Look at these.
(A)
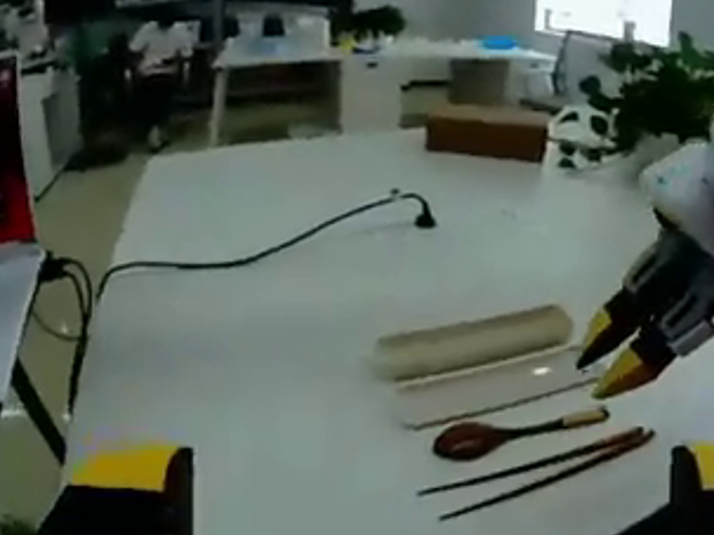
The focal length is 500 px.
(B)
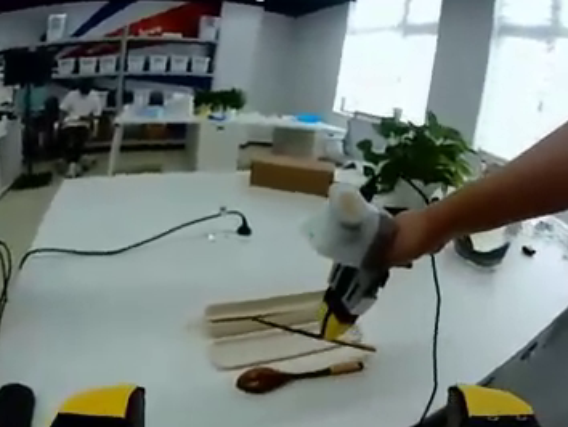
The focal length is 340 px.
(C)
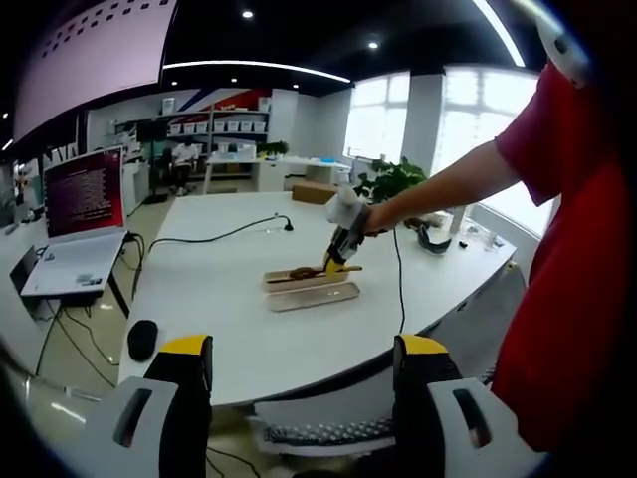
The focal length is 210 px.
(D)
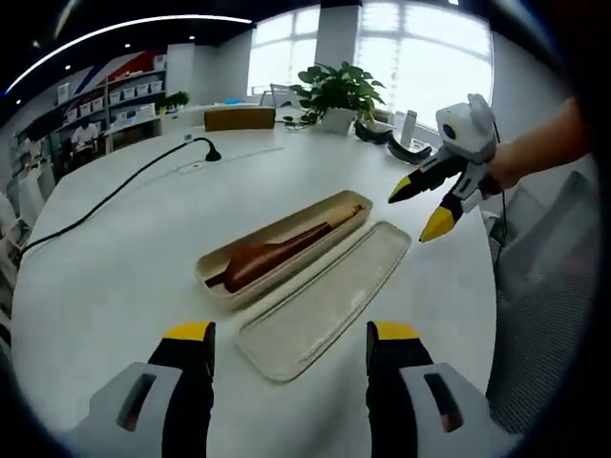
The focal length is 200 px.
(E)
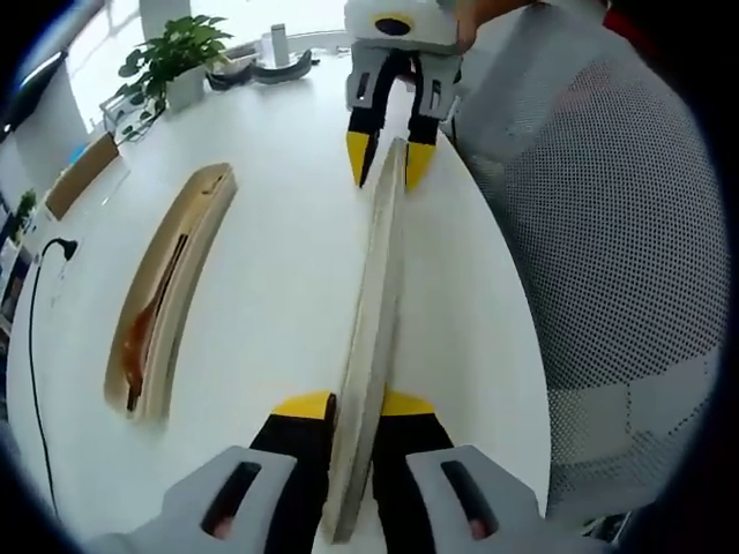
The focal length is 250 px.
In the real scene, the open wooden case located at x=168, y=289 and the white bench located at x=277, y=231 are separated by 9 centimetres, point to point.
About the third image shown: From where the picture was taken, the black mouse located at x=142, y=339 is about 27 centimetres away.
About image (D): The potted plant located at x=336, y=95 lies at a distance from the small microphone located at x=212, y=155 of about 64 centimetres.
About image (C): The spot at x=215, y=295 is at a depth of 46 centimetres.
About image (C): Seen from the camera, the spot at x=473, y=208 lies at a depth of 191 centimetres.
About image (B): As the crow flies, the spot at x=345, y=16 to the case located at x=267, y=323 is 505 centimetres.
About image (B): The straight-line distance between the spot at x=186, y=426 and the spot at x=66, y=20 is 658 centimetres.
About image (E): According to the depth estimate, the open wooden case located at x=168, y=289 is 13 centimetres from the camera.
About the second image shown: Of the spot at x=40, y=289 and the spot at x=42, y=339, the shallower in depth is the spot at x=42, y=339.
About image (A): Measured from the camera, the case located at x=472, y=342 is 56 centimetres away.
